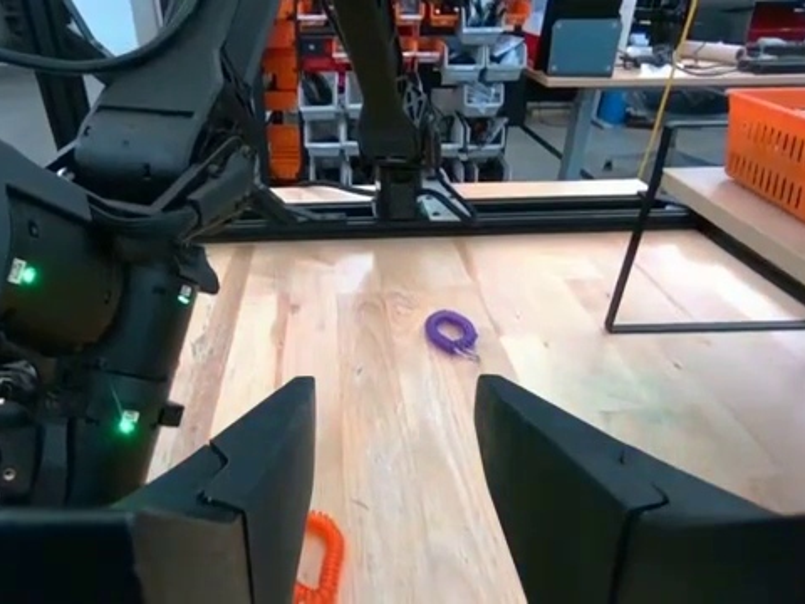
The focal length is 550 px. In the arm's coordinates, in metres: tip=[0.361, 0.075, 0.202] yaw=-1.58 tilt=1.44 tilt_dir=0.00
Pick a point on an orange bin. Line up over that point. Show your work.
Orange bin: at (792, 123)
Where the gripper would land: below the picture
Gap right in the picture ≈ 0.244 m
Gap up in the picture ≈ 0.230 m
Picture right, in the arm's axes = (cos(yaw), sin(yaw)) = (cos(-1.58), sin(-1.58)) = (-0.009, -1.000)
Picture up, in the arm's axes = (-sin(yaw), cos(yaw)) = (1.000, -0.009)
Move = gap right × picture right + gap up × picture up = 0.244 × (-0.009, -1.000) + 0.230 × (1.000, -0.009) = (0.228, -0.246) m
New position = tip + move = (0.361, 0.075) + (0.228, -0.246) = (0.589, -0.171) m
Distance to move = √(0.228² + (-0.246)²) = 0.335 m
Lined up before moving (within 0.02 m)? 0.335 ≥ 0.02, so no
